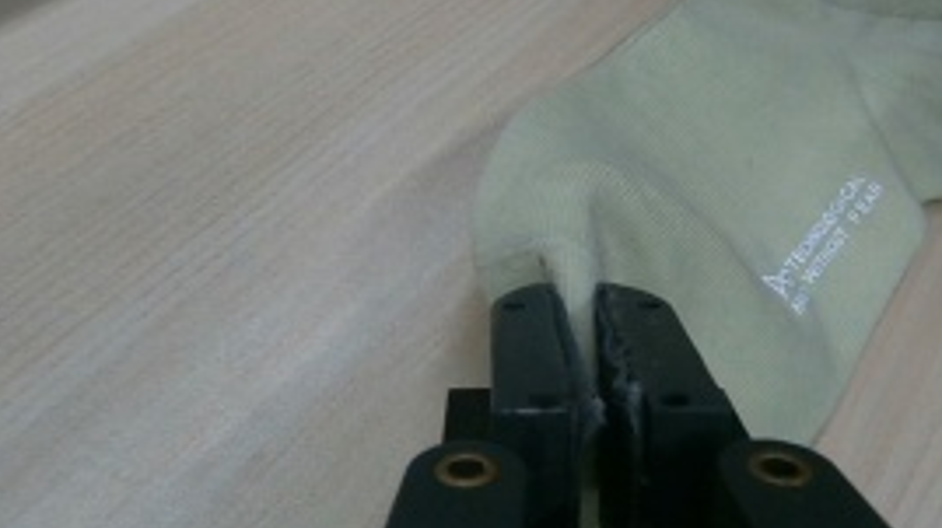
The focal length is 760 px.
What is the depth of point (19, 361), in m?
0.122
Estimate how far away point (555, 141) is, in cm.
14.2
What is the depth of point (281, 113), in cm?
15.4
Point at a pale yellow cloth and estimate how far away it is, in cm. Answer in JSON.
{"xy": [719, 173], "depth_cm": 16.6}
